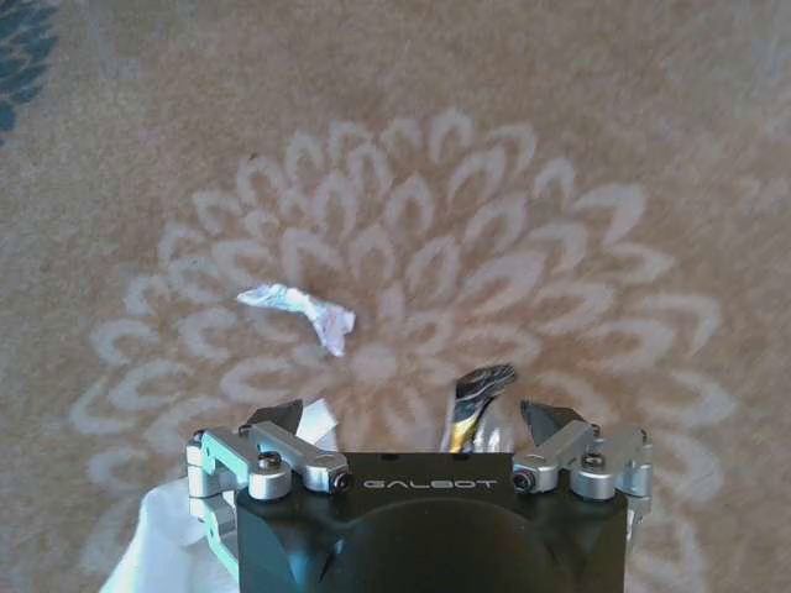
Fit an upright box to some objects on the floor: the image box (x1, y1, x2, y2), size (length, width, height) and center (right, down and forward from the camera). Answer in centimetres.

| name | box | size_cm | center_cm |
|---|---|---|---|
| crumpled silver wrapper | [236, 284, 356, 357] | [8.5, 3.3, 2.1] | [-7.0, 1.1, 35.3] |

